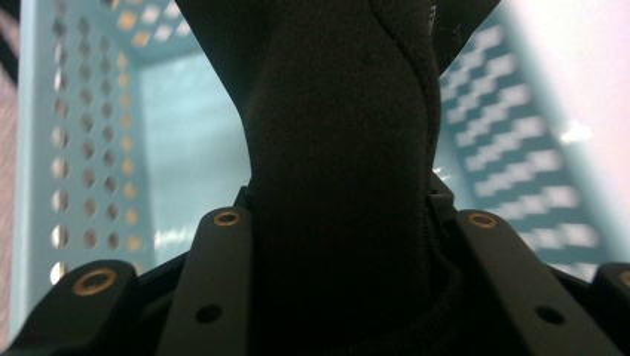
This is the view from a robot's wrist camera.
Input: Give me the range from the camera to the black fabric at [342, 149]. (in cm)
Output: 6.2 cm.
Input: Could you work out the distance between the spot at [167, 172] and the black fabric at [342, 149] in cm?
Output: 16.9 cm.
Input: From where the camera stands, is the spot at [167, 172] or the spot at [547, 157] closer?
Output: The spot at [547, 157].
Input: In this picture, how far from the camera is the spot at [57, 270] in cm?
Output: 13.0 cm.
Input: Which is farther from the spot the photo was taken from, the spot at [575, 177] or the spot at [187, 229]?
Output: The spot at [187, 229].
